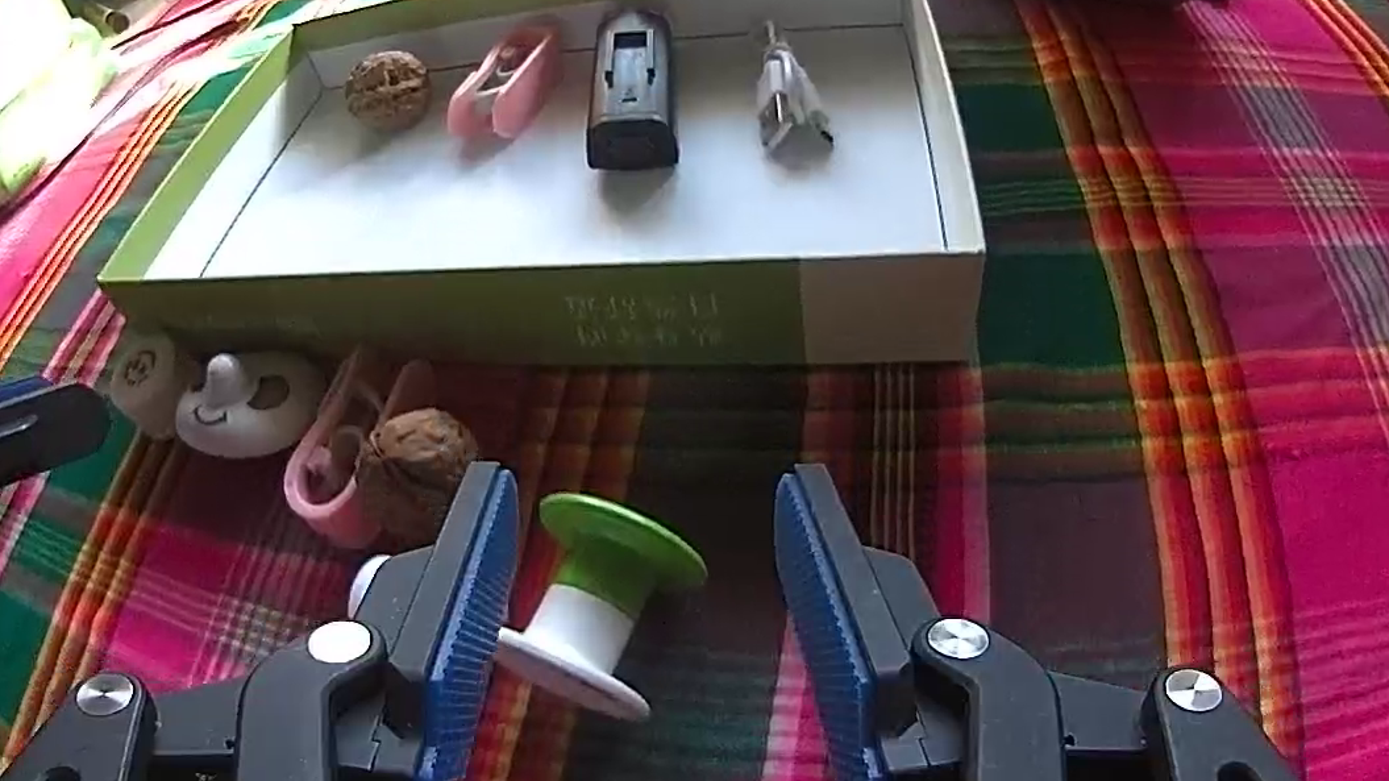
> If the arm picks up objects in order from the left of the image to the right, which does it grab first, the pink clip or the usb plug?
the pink clip
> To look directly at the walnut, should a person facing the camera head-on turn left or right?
right
